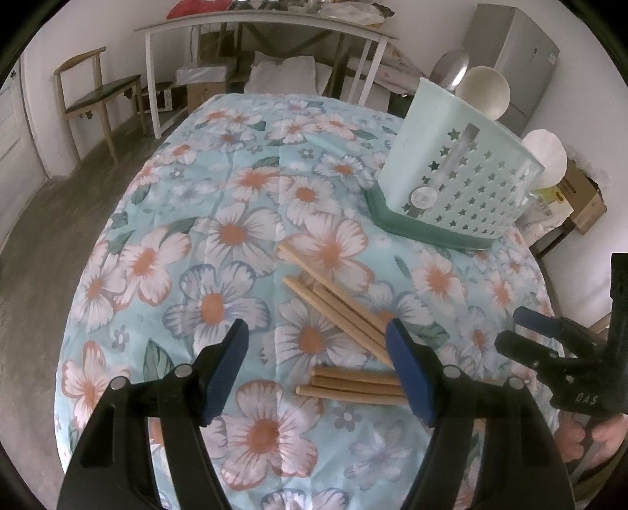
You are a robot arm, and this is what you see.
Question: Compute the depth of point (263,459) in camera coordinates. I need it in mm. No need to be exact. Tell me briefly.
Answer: Looks like 100mm.

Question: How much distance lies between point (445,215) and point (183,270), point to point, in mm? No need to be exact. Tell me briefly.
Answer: approx 226mm

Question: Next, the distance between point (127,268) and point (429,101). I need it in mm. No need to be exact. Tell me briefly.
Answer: Around 260mm.

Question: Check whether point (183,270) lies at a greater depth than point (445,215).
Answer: no

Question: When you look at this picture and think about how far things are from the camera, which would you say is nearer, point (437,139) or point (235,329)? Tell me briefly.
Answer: Point (235,329), I think.

